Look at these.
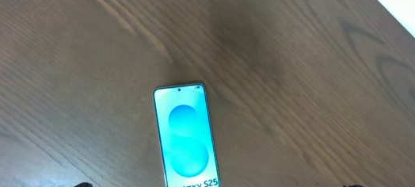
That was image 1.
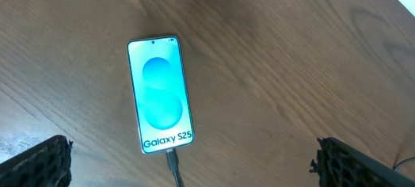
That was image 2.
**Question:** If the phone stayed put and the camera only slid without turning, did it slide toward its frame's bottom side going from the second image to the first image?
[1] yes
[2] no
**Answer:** 2

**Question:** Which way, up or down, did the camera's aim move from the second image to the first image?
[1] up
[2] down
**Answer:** 1

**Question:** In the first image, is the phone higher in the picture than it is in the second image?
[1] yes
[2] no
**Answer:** 2

